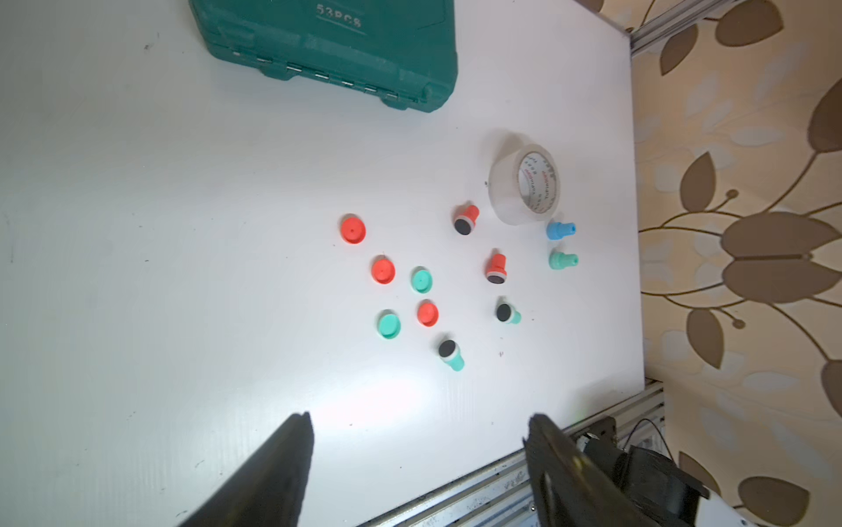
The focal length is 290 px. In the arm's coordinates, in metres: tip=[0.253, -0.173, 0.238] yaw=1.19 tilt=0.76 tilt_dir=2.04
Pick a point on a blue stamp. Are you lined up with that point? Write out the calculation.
Blue stamp: pixel (560, 231)
Going straight down, the gripper lands at: (298, 334)
Gap right in the picture ~ 0.374 m
Gap up in the picture ~ 0.121 m
Picture right, in the arm's axes = (cos(yaw), sin(yaw)) = (cos(1.19), sin(1.19)) = (0.372, 0.928)
Picture up, in the arm's axes = (-sin(yaw), cos(yaw)) = (-0.928, 0.372)
Move = gap right * picture right + gap up * picture up = 0.374 * (0.372, 0.928) + 0.121 * (-0.928, 0.372) = (0.027, 0.392) m
New position = tip + move = (0.253, -0.173) + (0.027, 0.392) = (0.280, 0.219) m
Distance to move = sqrt(0.027**2 + 0.392**2) = 0.393 m
Lined up (within 0.02 m)? 0.393 >= 0.02, so no
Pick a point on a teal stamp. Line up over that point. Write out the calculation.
Teal stamp: pixel (562, 260)
Going straight down, the gripper lands at: (298, 334)
Gap right in the picture ~ 0.379 m
Gap up in the picture ~ 0.079 m
Picture right, in the arm's axes = (cos(yaw), sin(yaw)) = (cos(1.19), sin(1.19)) = (0.372, 0.928)
Picture up, in the arm's axes = (-sin(yaw), cos(yaw)) = (-0.928, 0.372)
Move = gap right * picture right + gap up * picture up = 0.379 * (0.372, 0.928) + 0.079 * (-0.928, 0.372) = (0.068, 0.381) m
New position = tip + move = (0.253, -0.173) + (0.068, 0.381) = (0.321, 0.208) m
Distance to move = sqrt(0.068**2 + 0.381**2) = 0.387 m
Lined up before moving (within 0.02 m)? 0.387 >= 0.02, so no
